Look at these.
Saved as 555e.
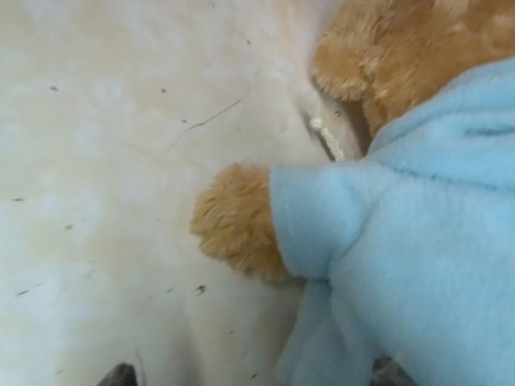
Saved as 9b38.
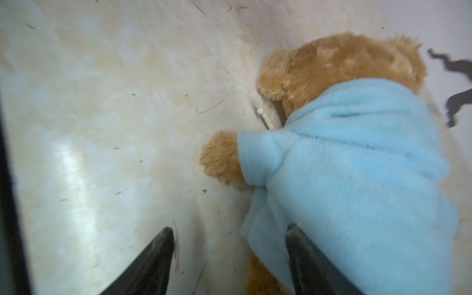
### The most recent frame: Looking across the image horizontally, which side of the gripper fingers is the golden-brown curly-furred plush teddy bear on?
right

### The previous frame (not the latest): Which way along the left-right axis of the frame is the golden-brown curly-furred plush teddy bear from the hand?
right

